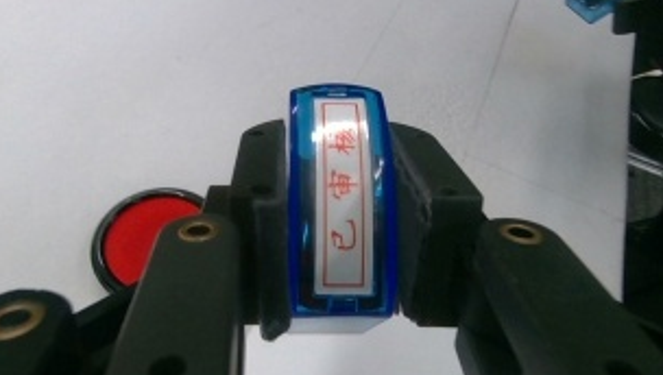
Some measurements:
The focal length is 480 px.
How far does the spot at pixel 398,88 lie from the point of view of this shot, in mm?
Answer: Approx. 353 millimeters.
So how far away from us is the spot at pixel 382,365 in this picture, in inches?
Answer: Approx. 9.1 inches.
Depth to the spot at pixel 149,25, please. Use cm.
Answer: Approx. 35.1 centimeters.
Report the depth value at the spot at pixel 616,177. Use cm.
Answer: Approx. 33.6 centimeters.
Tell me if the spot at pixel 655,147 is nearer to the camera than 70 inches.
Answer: Yes.
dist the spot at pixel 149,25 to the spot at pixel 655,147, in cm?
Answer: Approx. 78.2 centimeters.
